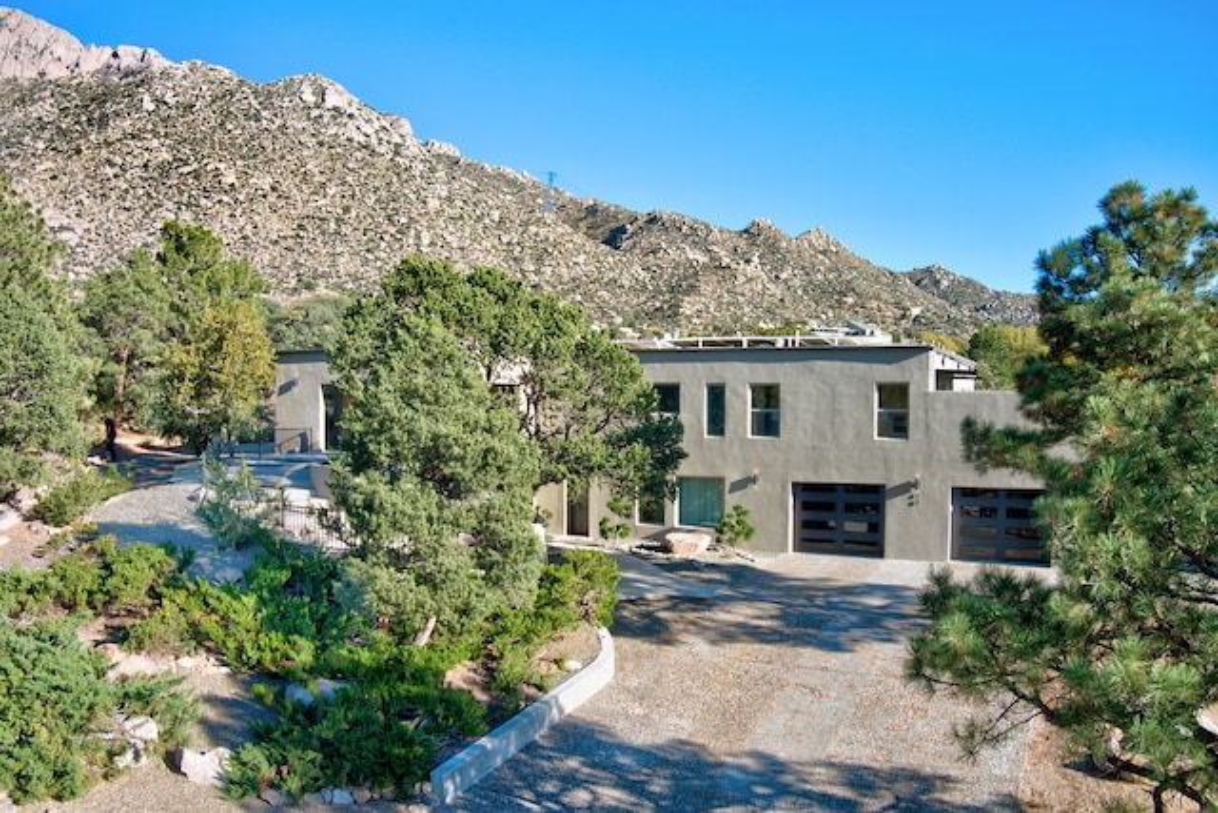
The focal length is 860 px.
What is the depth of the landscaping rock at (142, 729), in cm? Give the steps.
Endpoints: (121, 729), (159, 729)
Real span ≈ 38.9 cm
Span in the image = 159 - 121 = 38 px
Depth = focal length × real span / span in the image = 860 × 38.9 / 38 = 880.4 cm
